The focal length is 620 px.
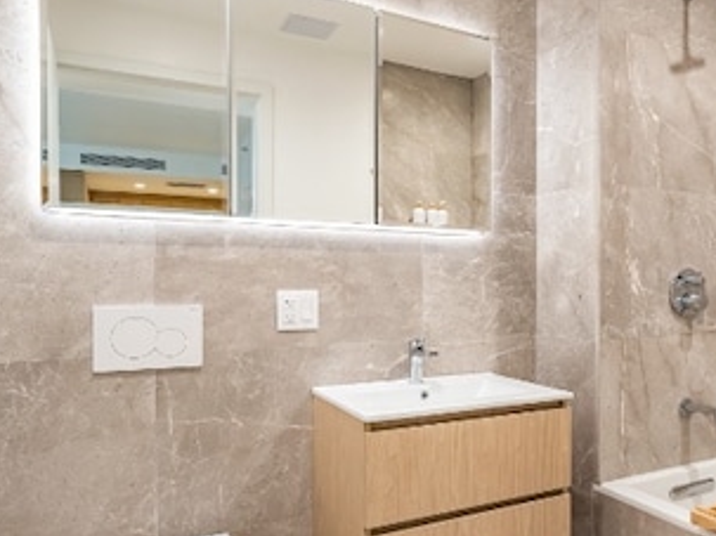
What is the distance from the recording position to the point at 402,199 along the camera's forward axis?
6.95ft

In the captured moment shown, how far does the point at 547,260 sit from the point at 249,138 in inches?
42.5

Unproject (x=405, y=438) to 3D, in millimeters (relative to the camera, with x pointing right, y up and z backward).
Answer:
(130, -440, -1594)

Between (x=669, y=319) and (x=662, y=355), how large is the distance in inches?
5.2

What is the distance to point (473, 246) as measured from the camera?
2.21 m

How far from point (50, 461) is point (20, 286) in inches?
17.6

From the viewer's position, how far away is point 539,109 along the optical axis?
7.52 feet

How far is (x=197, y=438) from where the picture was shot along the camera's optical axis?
1897 millimetres

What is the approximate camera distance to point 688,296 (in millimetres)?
2034

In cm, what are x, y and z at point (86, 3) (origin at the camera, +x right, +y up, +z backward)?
(-66, 67, -189)

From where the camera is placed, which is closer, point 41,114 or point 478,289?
point 41,114

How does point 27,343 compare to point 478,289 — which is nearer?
point 27,343

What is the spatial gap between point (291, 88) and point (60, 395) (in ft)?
3.48

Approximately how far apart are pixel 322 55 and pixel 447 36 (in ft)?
1.49

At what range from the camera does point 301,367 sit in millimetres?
1997

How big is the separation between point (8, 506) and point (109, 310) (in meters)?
0.53

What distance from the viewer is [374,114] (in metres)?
2.13

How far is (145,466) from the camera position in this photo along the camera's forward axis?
1.86 m

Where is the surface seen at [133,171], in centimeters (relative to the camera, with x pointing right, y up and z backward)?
(-56, 25, -189)

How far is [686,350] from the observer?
2.06 m
